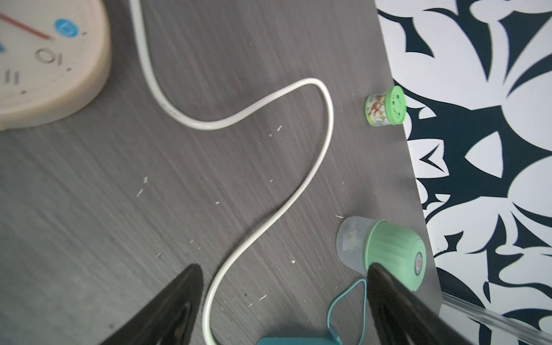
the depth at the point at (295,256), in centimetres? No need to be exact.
28 cm
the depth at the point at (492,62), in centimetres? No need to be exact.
37 cm
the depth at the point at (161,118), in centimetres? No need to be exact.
18 cm
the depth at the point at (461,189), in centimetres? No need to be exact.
54 cm
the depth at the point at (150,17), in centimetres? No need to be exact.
17 cm
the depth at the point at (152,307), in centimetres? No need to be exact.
7 cm
